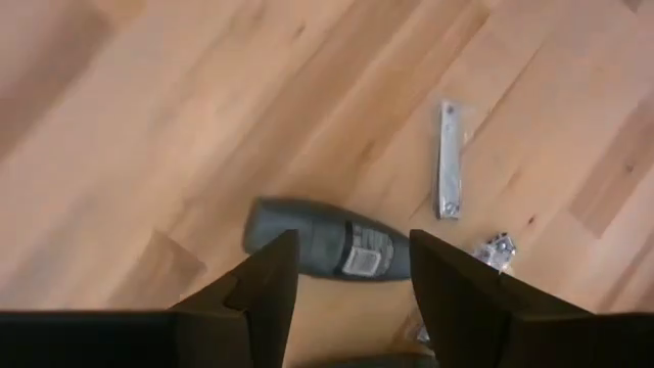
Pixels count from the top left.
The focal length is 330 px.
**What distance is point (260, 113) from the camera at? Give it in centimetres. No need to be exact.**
Roughly 22 cm from the viewpoint.

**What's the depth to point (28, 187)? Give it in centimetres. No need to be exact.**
About 20 cm.

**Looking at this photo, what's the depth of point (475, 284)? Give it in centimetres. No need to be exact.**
7 cm or so.

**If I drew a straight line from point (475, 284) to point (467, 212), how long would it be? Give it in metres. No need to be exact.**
My estimate is 0.18 m.

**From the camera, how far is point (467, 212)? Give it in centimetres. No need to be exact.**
Estimated at 24 cm.

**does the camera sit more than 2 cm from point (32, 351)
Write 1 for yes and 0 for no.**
1

